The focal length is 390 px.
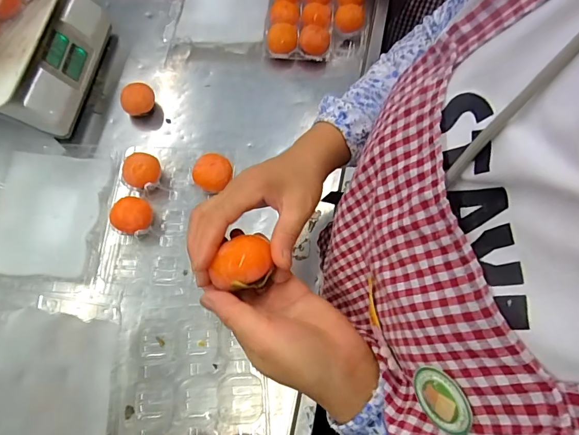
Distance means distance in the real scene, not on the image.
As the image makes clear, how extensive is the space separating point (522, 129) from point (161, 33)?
2.059 ft

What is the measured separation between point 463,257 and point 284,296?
146mm

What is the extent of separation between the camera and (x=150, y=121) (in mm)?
630

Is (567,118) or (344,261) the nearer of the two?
(567,118)

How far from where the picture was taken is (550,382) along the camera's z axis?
0.178m

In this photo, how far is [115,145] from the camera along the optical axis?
603 millimetres

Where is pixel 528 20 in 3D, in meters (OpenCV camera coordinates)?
(0.123, -0.101, 0.209)

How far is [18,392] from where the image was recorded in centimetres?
35.3

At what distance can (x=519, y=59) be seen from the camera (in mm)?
210

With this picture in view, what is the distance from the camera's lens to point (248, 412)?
47.2 centimetres

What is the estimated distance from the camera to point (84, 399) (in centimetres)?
42.6

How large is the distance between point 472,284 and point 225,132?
490mm

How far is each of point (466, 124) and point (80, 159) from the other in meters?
0.540

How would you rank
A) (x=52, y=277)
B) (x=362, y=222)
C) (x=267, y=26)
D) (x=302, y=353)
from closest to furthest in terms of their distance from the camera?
(x=302, y=353) < (x=362, y=222) < (x=52, y=277) < (x=267, y=26)

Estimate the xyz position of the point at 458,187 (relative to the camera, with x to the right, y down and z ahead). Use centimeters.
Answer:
(9.7, -1.7, 23.1)

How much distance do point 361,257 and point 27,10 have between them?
580mm

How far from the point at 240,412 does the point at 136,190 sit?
0.334 meters

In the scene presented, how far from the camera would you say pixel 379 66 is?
15.41 inches

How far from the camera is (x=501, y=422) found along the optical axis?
0.197 metres

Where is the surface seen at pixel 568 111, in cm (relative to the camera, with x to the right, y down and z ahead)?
(12.4, -4.7, 18.2)

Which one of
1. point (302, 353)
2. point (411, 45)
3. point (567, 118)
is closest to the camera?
point (567, 118)

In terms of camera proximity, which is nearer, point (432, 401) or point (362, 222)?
point (432, 401)

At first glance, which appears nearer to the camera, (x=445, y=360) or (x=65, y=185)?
(x=445, y=360)
